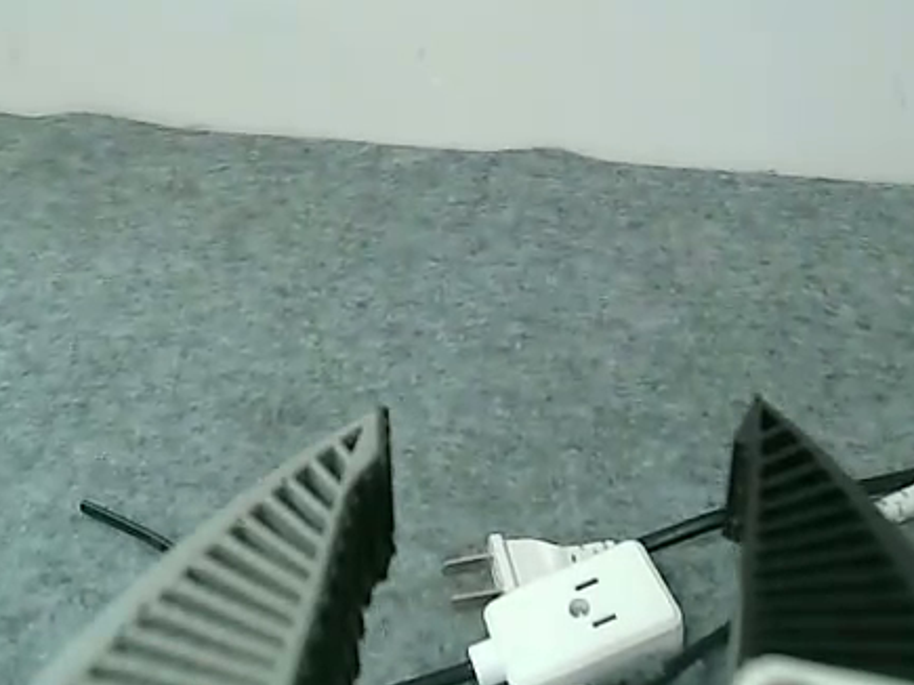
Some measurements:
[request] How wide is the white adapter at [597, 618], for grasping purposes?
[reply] 3.0 centimeters.
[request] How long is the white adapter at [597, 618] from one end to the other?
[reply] 5.6 centimeters.
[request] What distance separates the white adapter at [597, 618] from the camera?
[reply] 25.4 centimeters.
